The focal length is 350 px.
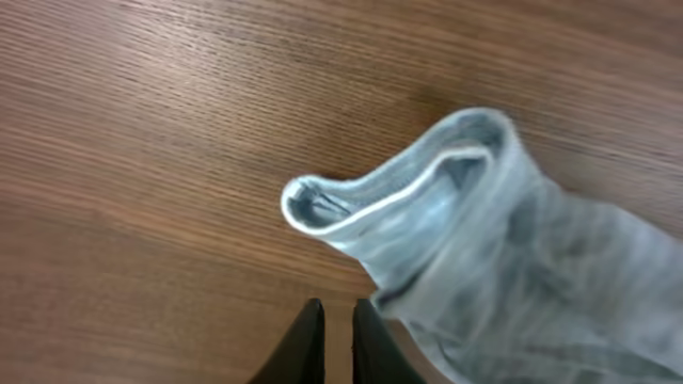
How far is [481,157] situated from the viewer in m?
0.146

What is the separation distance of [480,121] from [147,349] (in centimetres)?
20.9

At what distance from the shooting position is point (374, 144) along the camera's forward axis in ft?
0.525

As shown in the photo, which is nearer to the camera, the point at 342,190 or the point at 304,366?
the point at 304,366

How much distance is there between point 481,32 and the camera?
0.148 m

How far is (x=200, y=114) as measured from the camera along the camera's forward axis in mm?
155

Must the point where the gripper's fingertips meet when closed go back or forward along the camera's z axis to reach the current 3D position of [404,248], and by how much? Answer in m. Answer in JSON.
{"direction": "forward", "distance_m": 0.068}

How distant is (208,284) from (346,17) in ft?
0.474

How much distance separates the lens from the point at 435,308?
6.85 inches

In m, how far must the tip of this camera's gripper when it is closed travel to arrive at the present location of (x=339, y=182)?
0.075

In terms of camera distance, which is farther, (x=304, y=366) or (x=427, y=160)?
(x=427, y=160)

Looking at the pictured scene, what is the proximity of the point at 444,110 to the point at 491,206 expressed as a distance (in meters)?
0.048

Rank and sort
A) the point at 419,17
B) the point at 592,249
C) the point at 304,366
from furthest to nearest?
the point at 592,249 → the point at 419,17 → the point at 304,366

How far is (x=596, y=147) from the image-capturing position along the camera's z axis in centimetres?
16.2

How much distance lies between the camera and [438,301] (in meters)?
0.172

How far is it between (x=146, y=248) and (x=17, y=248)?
0.212 feet

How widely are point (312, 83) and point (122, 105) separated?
0.086 m

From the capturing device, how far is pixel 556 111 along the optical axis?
157 millimetres

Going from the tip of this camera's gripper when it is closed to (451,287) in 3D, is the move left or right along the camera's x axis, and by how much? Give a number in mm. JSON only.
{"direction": "right", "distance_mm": 55}

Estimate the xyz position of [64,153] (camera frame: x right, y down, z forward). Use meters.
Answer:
(-0.129, -0.019, 0.159)

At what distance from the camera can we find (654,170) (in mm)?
166

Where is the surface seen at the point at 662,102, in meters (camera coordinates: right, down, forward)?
(0.147, -0.041, 0.157)

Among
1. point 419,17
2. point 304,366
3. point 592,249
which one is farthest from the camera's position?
point 592,249

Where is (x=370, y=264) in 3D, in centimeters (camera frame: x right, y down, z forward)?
(1.4, 3.5, 17.1)

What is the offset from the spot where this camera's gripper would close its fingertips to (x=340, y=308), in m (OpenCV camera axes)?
(0.000, 0.028, 0.089)

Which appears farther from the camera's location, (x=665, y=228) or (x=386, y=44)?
(x=665, y=228)

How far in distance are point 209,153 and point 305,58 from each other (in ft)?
0.202
